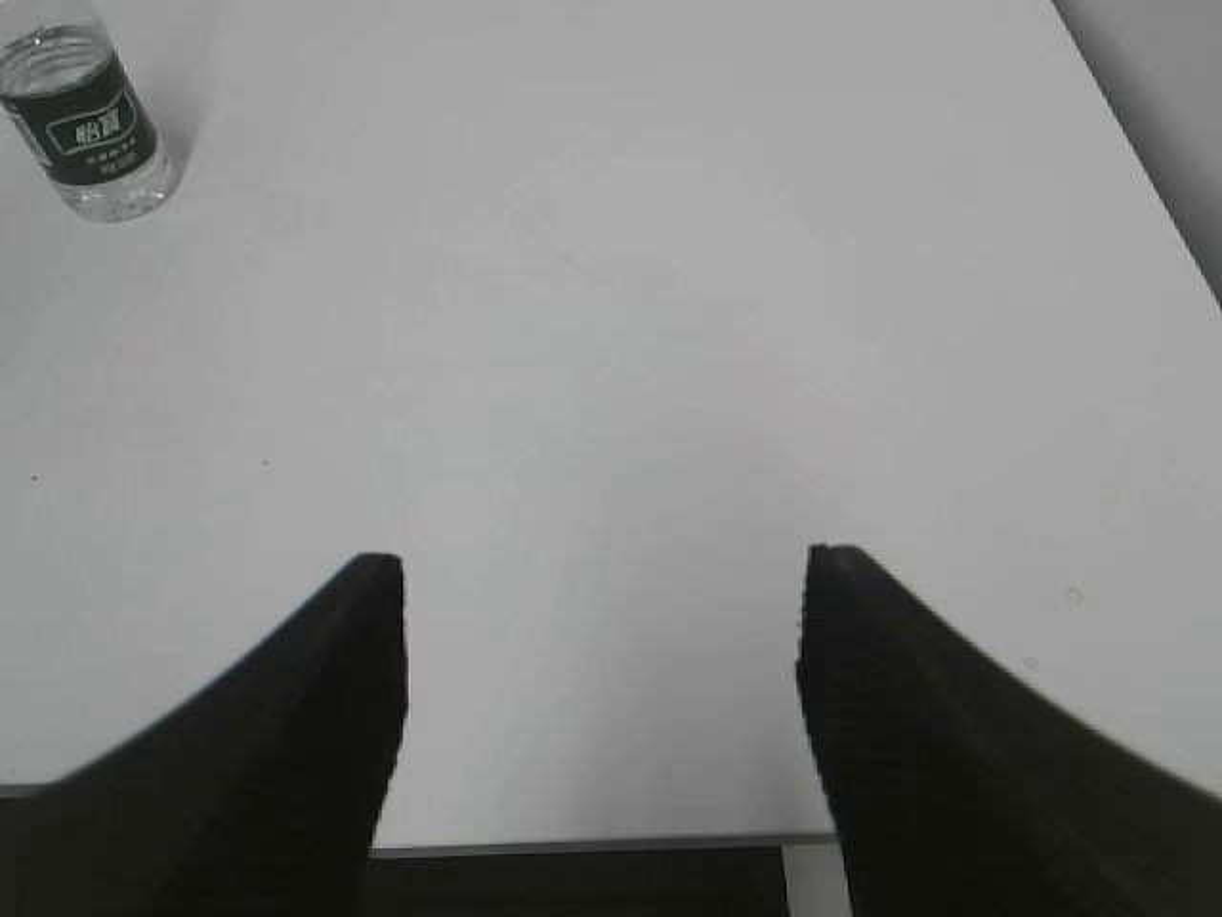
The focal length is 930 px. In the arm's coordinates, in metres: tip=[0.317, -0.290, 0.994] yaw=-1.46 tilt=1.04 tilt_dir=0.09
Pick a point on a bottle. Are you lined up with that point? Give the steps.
Bottle: at (73, 106)
Where the gripper would land if lowered vertically: (575, 902)
Gap right in the picture: about -0.229 m
Gap up in the picture: about 0.315 m
Picture right, in the arm's axes = (cos(yaw), sin(yaw)) = (cos(-1.46), sin(-1.46)) = (0.111, -0.994)
Picture up, in the arm's axes = (-sin(yaw), cos(yaw)) = (0.994, 0.111)
Move = gap right * picture right + gap up * picture up = -0.229 * (0.111, -0.994) + 0.315 * (0.994, 0.111) = (0.288, 0.263) m
New position = tip + move = (0.317, -0.290) + (0.288, 0.263) = (0.605, -0.027) m
Length of the move = sqrt(0.288^2 + 0.263^2) = 0.390 m
Lined up (within 0.02 m)? 0.390 >= 0.02, so no
